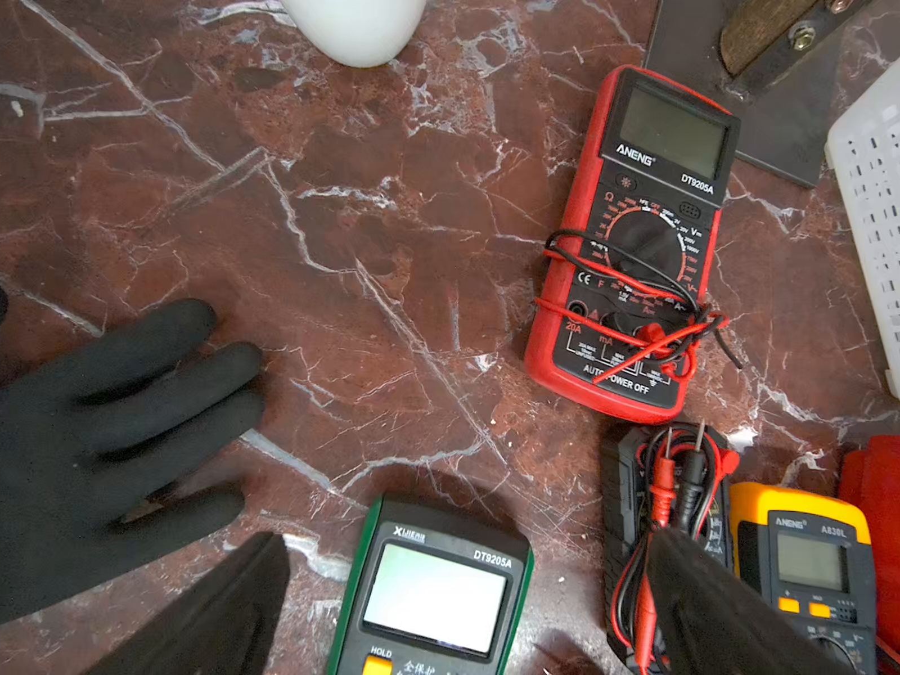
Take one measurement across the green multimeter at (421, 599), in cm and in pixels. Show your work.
True size ≈ 8.4 cm
Edges: (347, 581), (516, 624)
Size in the image = √((516 − 347)² + (624 − 581)²) = 174 px
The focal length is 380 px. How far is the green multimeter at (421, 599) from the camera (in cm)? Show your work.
Distance = focal length × true size / size in the image = 380 × 8.4 / 174 = 18.3 cm
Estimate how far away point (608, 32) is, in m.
0.258
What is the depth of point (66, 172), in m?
0.201
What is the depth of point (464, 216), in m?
0.230
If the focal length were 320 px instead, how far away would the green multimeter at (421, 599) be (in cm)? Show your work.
Distance = focal length × true size / size in the image = 320 × 8.4 / 174 = 15.4 cm
